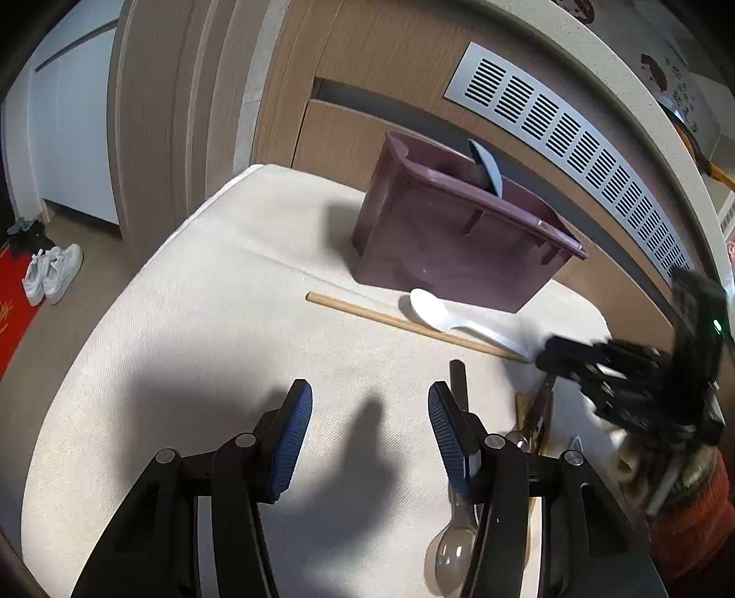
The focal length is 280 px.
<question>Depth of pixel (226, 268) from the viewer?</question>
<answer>The depth is 17.9 cm.</answer>
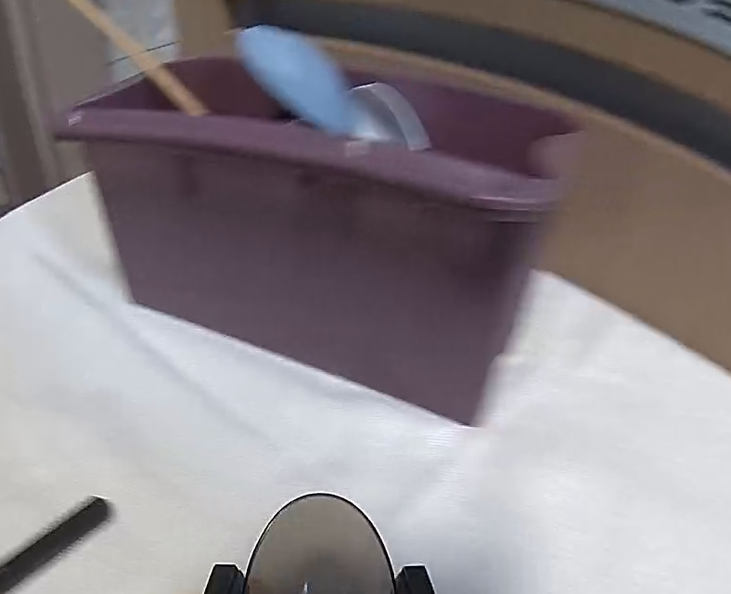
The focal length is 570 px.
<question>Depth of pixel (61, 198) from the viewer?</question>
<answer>The depth is 34.9 cm.</answer>
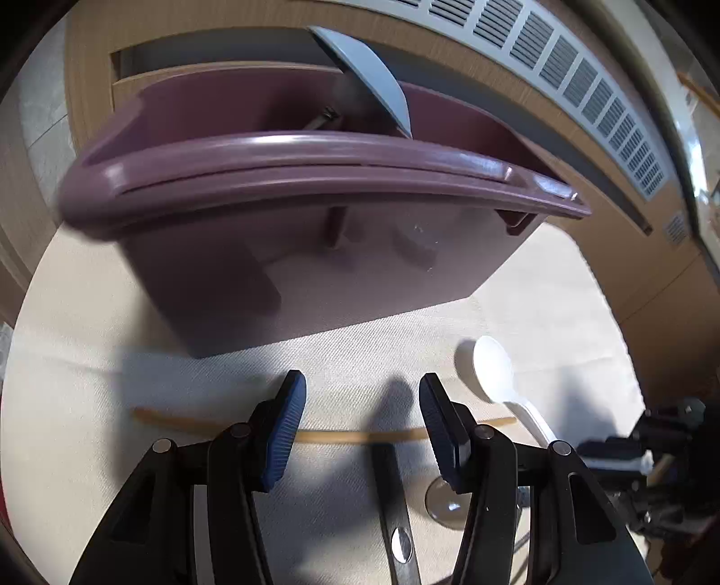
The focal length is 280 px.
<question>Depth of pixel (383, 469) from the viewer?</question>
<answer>The depth is 11.3 cm.</answer>
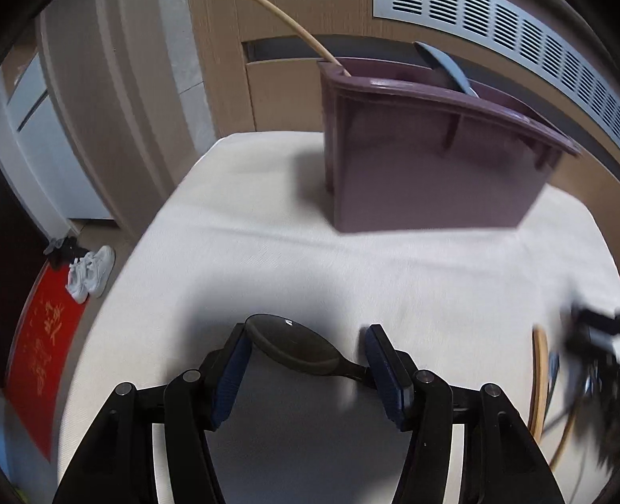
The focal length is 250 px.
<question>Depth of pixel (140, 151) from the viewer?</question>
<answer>The depth is 18.4 cm.</answer>
